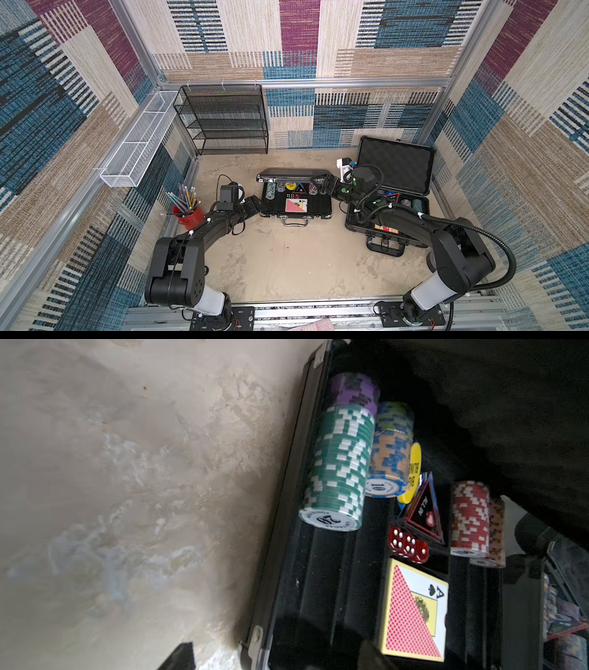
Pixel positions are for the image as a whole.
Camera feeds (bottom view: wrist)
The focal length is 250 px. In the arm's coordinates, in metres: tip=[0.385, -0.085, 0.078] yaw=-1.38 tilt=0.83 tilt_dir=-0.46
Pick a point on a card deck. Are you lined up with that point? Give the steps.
Card deck: pixel (414, 615)
Spot straight below the gripper: (219, 618)
Offset right in the image ≈ 0.157 m
Offset up in the image ≈ -0.013 m
Image right, in the arm's axes = (cos(yaw), sin(yaw)) = (cos(-1.38), sin(-1.38)) = (0.190, -0.982)
Image up, in the arm's axes = (-sin(yaw), cos(yaw)) = (0.982, 0.190)
Move = offset right * image right + offset up * image up = 0.157 * (0.190, -0.982) + (-0.013) * (0.982, 0.190) = (0.017, -0.157) m
Goal = tip + move = (0.385, -0.085) + (0.017, -0.157) = (0.402, -0.242) m
Distance to move = sqrt(0.017^2 + (-0.157)^2) = 0.158 m
Lined up (within 0.02 m)? 0.158 >= 0.02, so no
